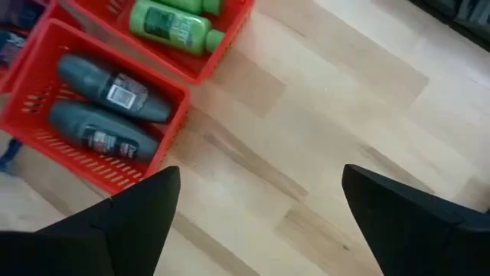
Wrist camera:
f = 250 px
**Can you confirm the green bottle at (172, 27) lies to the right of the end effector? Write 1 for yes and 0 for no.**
0

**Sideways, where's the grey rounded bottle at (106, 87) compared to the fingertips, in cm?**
Left 14.1 centimetres.

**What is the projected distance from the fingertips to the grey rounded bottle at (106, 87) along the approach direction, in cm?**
14.0 centimetres.

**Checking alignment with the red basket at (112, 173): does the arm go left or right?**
Left.

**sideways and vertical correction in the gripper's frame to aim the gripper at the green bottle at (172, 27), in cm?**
Left 8.0 centimetres, up 7.1 centimetres.

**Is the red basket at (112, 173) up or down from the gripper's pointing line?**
Down.

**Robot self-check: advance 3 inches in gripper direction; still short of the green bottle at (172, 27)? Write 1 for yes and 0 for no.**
1

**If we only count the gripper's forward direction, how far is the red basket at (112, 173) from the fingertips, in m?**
0.113 metres.

